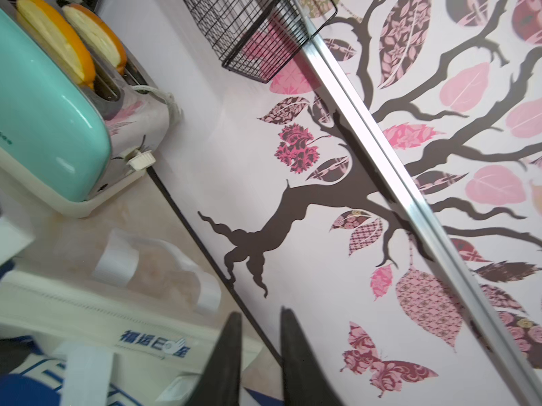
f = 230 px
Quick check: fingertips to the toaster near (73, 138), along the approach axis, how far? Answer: ~22.2 centimeters
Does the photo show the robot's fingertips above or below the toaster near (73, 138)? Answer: below
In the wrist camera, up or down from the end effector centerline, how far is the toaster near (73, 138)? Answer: 1.9 centimeters up
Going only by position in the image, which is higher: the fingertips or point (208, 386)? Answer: the fingertips
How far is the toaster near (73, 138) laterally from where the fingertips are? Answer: 23.9 centimeters to the left
